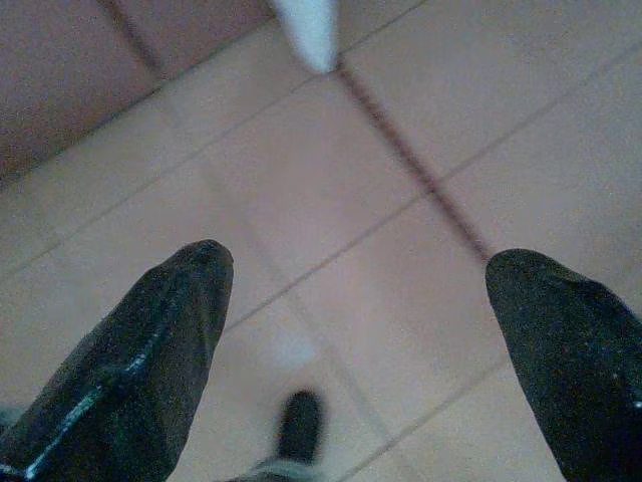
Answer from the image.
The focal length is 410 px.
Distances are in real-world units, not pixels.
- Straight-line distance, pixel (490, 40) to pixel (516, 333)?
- approx. 34.0 inches
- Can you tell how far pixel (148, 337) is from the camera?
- approx. 2.5 inches
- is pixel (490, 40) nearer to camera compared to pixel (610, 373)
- no
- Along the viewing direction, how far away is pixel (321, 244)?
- approx. 26.9 inches
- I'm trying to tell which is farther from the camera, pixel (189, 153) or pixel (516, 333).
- pixel (189, 153)
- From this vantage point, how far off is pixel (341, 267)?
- approx. 26.6 inches
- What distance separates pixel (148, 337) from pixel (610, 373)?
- approx. 2.8 inches
